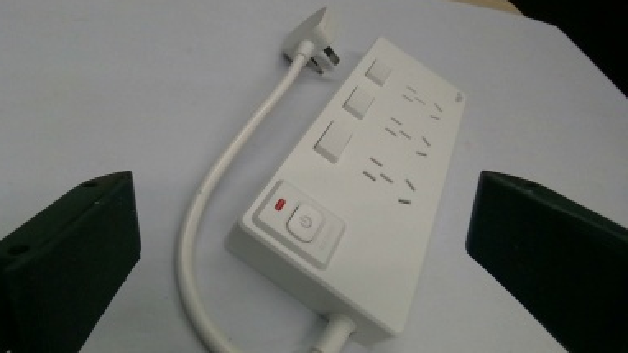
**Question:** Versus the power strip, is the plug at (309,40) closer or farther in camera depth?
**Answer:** farther

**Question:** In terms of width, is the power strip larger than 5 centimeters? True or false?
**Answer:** True.

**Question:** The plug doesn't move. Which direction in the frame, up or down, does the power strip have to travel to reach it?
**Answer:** up

